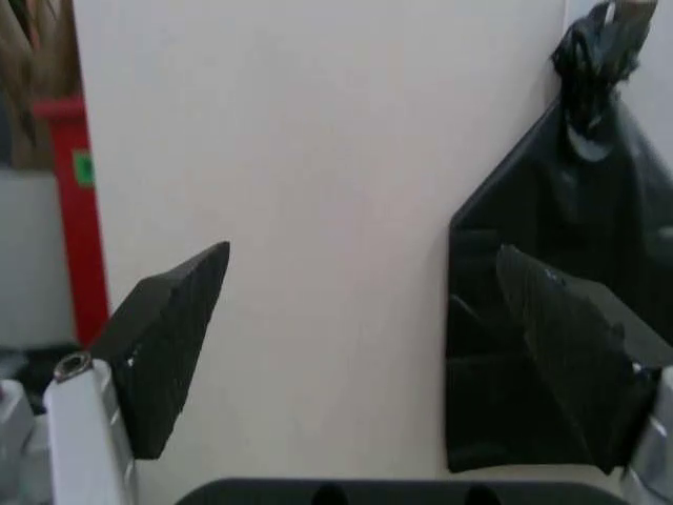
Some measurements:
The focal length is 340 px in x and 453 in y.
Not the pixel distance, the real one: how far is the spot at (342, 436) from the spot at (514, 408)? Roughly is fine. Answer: Around 23cm, point to point.
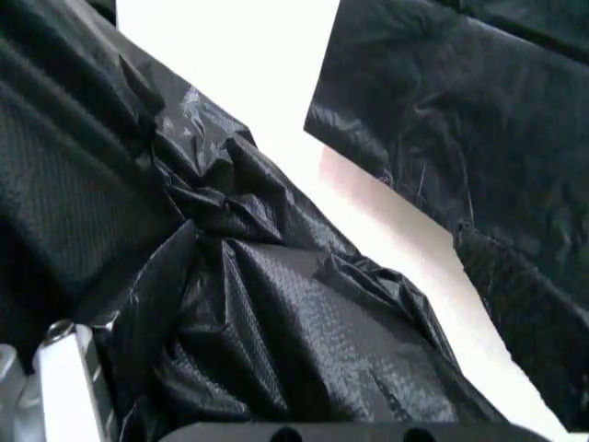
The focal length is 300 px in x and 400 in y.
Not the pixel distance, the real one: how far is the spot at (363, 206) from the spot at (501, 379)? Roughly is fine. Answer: Around 18cm, point to point.
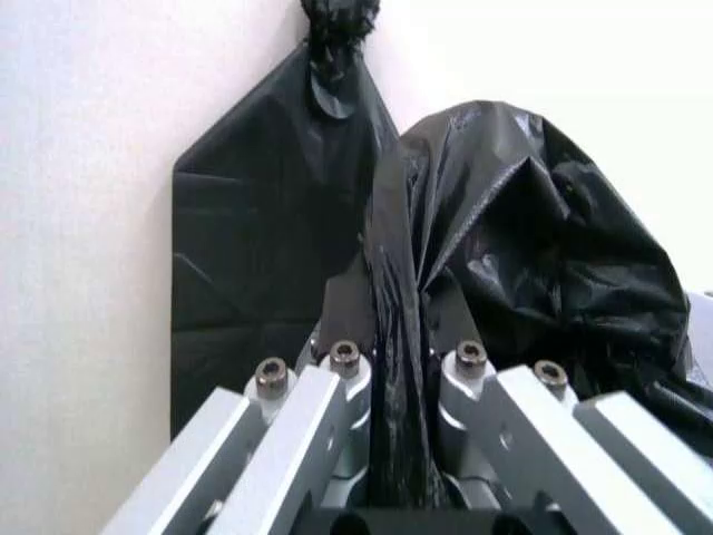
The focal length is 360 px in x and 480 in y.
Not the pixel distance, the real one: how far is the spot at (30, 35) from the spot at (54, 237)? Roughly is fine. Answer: Around 13cm, point to point.
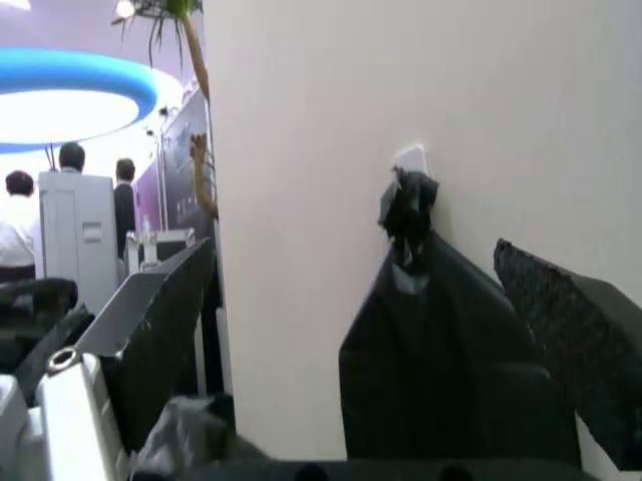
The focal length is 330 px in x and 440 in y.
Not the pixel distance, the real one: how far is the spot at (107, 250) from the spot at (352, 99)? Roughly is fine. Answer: Around 160cm, point to point.
